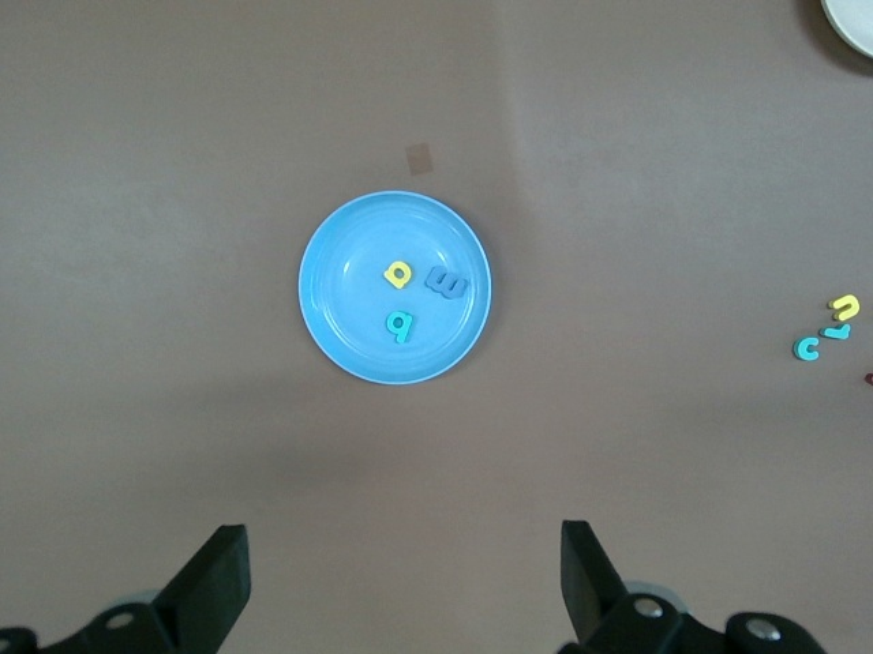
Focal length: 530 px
Query: Give the along-axis distance from the fingertip plane to the blue plate at <392, 323>.
Result: about 0.400 meters
Query: Up-down offset from the TCP line to the blue plate at <392, 323>, per the wrist camera?
Result: up 0.037 meters
Query: Which way is the blue plate at <392, 323> from the gripper, left or right?
Result: left
